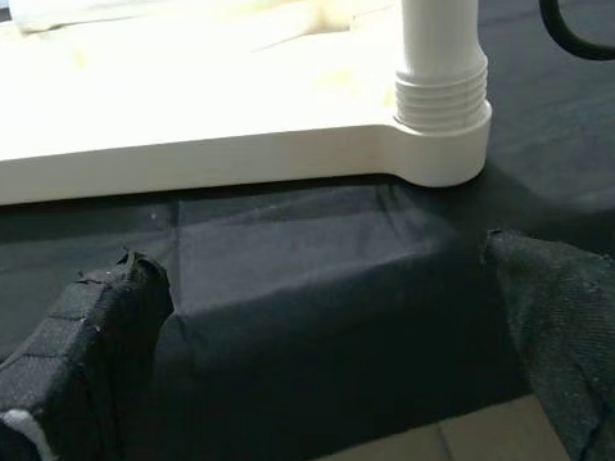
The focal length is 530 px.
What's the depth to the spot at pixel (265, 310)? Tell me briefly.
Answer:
Close to 0.248 metres.
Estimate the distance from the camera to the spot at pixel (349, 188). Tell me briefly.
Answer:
Approximately 0.305 metres.
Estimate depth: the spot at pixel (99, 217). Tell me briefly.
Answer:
Depth: 0.317 metres.
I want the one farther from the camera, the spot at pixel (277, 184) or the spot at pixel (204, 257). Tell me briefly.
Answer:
Looks like the spot at pixel (277, 184).
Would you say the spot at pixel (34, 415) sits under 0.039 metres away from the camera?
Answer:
no
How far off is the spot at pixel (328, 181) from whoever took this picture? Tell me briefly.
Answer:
The camera is 0.314 metres from the spot at pixel (328, 181).
